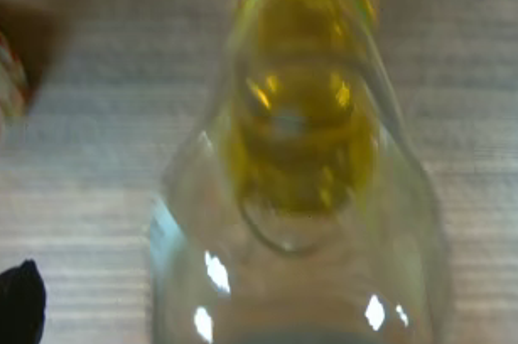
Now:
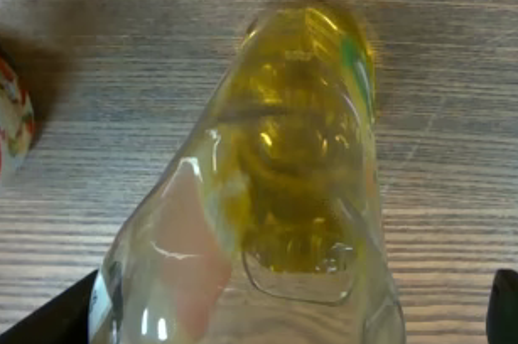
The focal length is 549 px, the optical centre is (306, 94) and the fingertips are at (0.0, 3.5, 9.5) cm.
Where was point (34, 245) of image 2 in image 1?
[27, 215]
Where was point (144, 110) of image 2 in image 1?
[142, 73]
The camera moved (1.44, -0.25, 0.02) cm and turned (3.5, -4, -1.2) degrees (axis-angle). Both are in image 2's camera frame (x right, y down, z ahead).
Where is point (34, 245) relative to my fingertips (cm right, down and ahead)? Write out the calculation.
In image 1: (27, 215)
Lens distortion: small
Corrected for the turn = (27, 215) rotated by (-3.5, 4, 1.2) degrees = (67, 241)
Parallax in x = 67 − 34 = 33 px
Pixels from centre = 67 − 306 = -239 px
Depth = (focal length × move right − pixels from centre × move ahead) ÷ parallax = (549 × 1.44 − (-239) × 0.02) ÷ 33 = (790.56 − (-4.78)) ÷ 33 = 795.34 ÷ 33 = 24.1 cm
Right of the camera = (x − centre x) × depth ÷ focal length = (34 − 306) × 24.1 ÷ 549 = -11.9 cm
Down from the camera = (y − centre y) × depth ÷ focal length = (245 − 94) × 24.1 ÷ 549 = 6.6 cm
From the fingertips = (right, down, depth) − fingertips = (-11.9, 6.6, 24.1) − (0.0, 3.5, 9.5) = (-11.9, 3.1, 14.6) cm
Between the fingers? no
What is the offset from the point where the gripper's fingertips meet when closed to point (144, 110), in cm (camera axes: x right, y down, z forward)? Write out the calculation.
In image 1: (142, 73)
Lens distortion: small
Corrected for the turn = (142, 73) rotated by (-3.5, 4, 1.2) degrees = (183, 104)
Parallax in x = 183 − 144 = 39 px
Pixels from centre = 183 − 306 = -123 px
Depth = (focal length × move right − pixels from centre × move ahead) ÷ parallax = (549 × 1.44 − (-123) × 0.02) ÷ 39 = (790.56 − (-2.46)) ÷ 39 = 793.02 ÷ 39 = 20.3 cm
Right of the camera = (x − centre x) × depth ÷ focal length = (144 − 306) × 20.3 ÷ 549 = -6.0 cm
Down from the camera = (y − centre y) × depth ÷ focal length = (110 − 94) × 20.3 ÷ 549 = 0.6 cm
From the fingertips = (right, down, depth) − fingertips = (-6.0, 0.6, 20.3) − (0.0, 3.5, 9.5) = (-6.0, -2.9, 10.8) cm
Between the fingers? no
